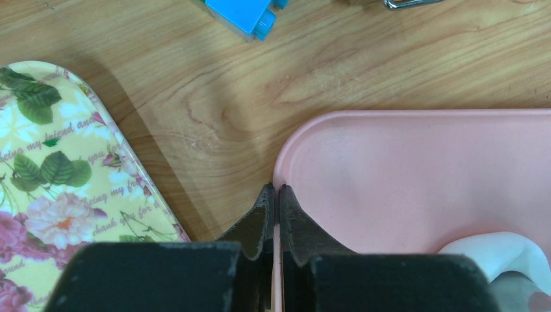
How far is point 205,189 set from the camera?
15.0cm

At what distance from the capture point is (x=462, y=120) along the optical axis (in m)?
0.150

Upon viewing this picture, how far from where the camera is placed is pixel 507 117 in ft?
0.497

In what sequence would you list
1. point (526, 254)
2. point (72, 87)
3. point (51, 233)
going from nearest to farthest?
point (72, 87) → point (51, 233) → point (526, 254)

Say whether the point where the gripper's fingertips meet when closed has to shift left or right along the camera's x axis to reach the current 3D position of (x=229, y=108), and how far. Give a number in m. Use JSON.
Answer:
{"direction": "left", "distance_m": 0.024}

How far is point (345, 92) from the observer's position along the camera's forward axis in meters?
0.142

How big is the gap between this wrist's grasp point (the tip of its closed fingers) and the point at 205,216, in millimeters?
43

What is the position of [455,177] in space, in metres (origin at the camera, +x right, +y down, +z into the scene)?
(0.099, 0.010, 0.157)

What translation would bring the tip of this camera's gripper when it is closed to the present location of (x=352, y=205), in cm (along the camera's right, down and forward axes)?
(4.2, 0.9, 0.8)

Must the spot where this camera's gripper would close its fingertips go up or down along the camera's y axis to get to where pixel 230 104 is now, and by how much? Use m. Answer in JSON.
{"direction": "up", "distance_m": 0.044}

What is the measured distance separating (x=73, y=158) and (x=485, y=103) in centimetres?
21.5

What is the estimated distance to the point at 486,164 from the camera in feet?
0.515

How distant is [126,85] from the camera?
132 mm

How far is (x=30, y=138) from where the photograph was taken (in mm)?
131

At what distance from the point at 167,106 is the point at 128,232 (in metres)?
0.071

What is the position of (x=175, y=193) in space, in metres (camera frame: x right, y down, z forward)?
(-0.056, 0.019, 0.149)

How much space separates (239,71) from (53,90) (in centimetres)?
8.4

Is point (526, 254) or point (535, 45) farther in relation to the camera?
point (526, 254)

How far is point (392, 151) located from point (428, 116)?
26 millimetres

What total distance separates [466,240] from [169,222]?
17.1 cm

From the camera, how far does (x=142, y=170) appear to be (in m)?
0.131

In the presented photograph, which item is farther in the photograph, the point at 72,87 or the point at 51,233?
the point at 51,233

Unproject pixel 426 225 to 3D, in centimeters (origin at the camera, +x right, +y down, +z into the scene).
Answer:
(8.6, 3.9, 16.4)

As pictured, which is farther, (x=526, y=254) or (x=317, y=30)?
(x=526, y=254)

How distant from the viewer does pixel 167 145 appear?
142 mm

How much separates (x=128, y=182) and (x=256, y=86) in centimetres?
8.0

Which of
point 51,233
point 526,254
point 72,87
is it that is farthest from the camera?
point 526,254
